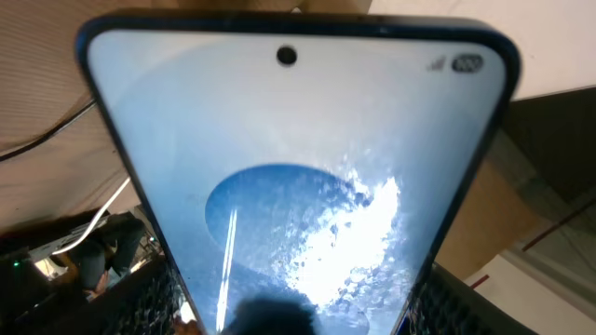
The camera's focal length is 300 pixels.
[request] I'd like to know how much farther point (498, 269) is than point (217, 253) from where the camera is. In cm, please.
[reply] 258.4 cm
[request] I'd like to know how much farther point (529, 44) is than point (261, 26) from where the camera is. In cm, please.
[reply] 38.5 cm
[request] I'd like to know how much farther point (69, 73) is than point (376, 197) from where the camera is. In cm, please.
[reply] 18.0 cm
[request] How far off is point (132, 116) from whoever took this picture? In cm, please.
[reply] 5.8 cm
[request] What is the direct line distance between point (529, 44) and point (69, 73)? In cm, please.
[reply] 56.5 cm
